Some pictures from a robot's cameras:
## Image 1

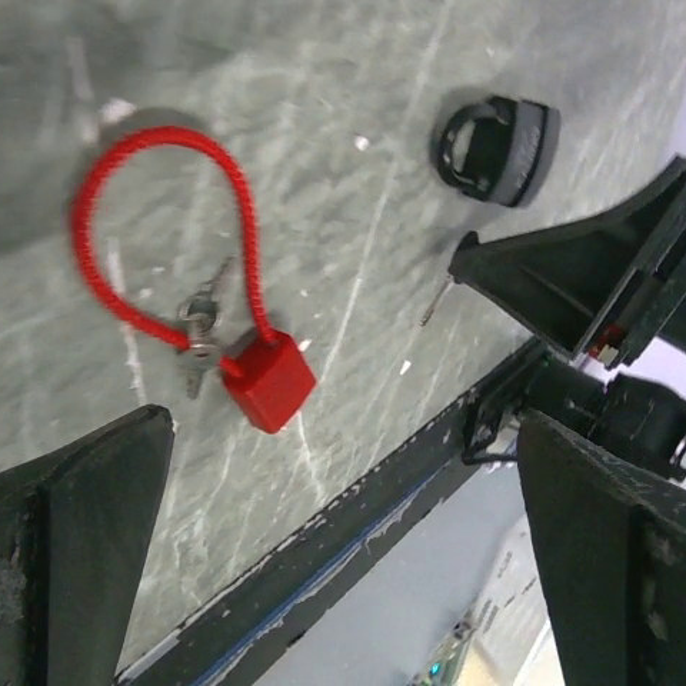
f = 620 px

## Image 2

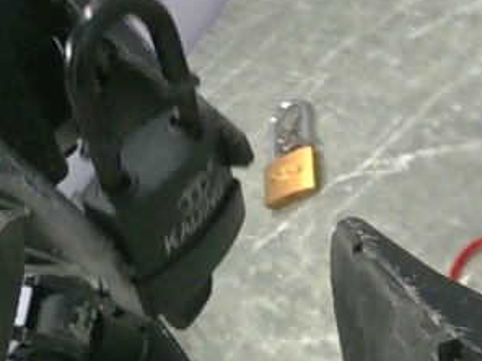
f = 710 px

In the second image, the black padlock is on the left.
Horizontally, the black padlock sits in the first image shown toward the right.
